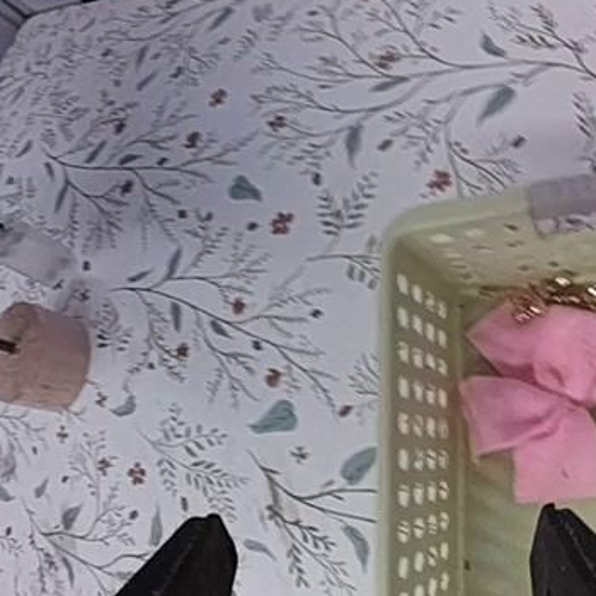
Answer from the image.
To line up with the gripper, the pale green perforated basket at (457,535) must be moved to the left in this image.
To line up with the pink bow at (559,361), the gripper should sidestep right.
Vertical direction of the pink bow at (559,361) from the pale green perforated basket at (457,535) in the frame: up
